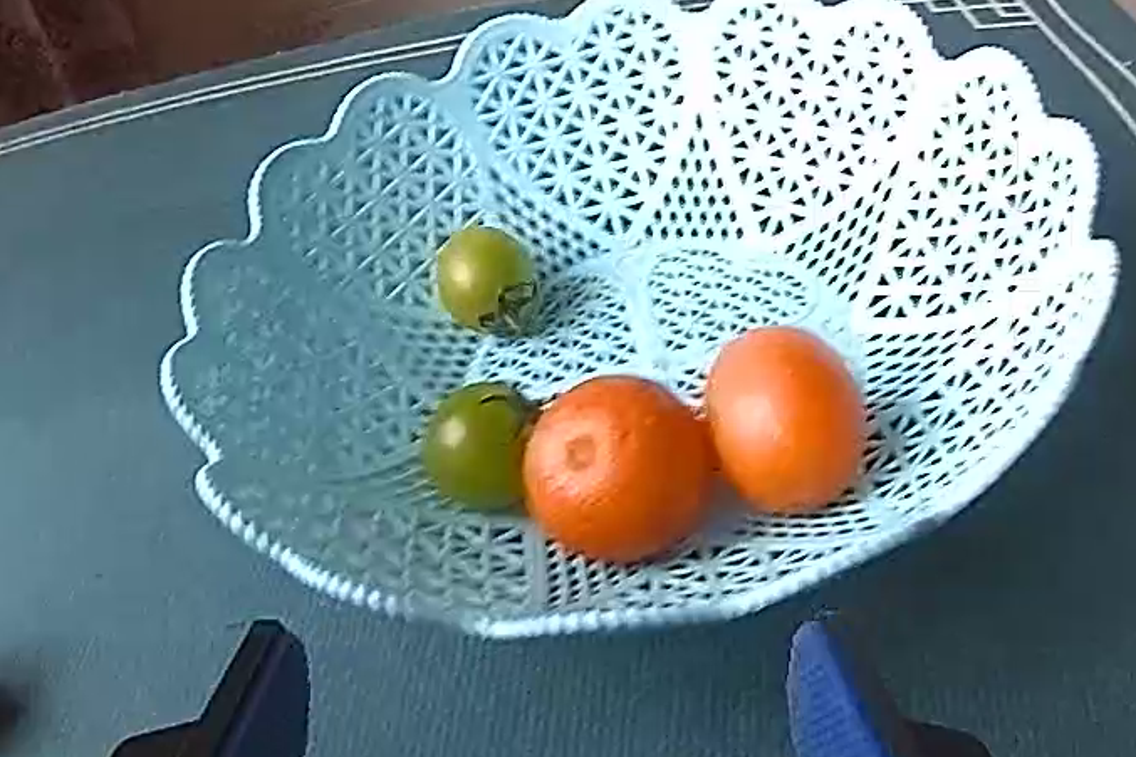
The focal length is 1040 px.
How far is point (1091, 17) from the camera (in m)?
0.37
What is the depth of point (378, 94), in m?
0.30
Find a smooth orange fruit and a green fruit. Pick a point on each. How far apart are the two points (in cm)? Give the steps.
Smooth orange fruit: at (620, 465), depth ~ 20.8 cm
Green fruit: at (470, 450), depth ~ 23.2 cm
Offset in the image plane ~ 3.2 cm
Depth offset = 23.2 - 20.8 = 2.4 cm
Distance = sqrt(offset in the image plane**2 + depth offset**2) = sqrt(3.2**2 + 2.4**2) = 4.0 cm
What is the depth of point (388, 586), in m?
0.19
